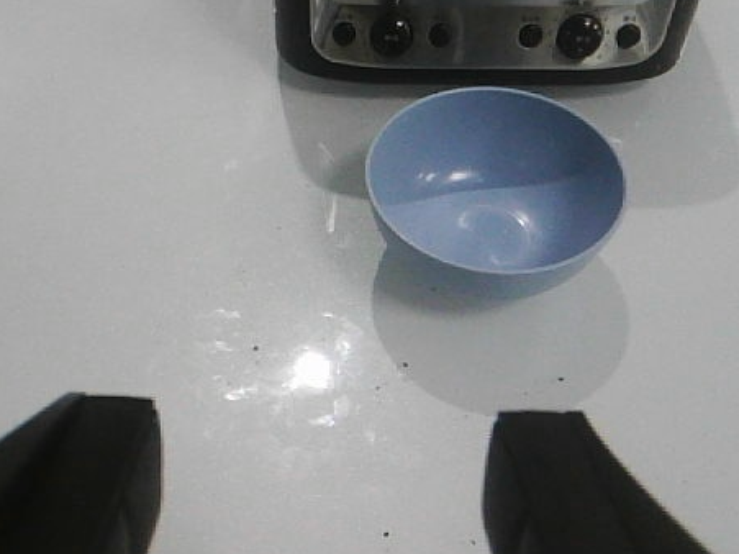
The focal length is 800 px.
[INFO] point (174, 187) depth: 490 mm
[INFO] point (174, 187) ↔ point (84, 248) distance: 66 mm
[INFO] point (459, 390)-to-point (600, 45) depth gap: 99 mm
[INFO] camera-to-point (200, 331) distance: 426 mm
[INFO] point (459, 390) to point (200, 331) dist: 140 mm
